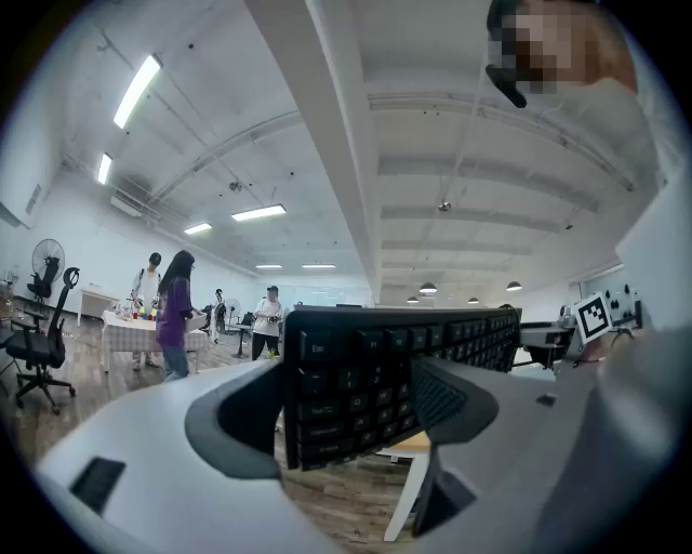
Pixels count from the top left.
From the viewpoint of this photo, point (195,294) is 4.2 m away.
Of the two, point (275,149) and point (296,182), the one nearest the camera is point (275,149).
The camera is separated from point (249,356) by 3.2 m.
The distance separating point (242,286) and point (275,149) is roughly 5.7 m.
Point (242,286) lies at roughly 6.1 m from the camera.
Judging by eye, point (334,216) is 4.0 m from the camera.
The camera is separated from point (464,193) by 2.2 m.
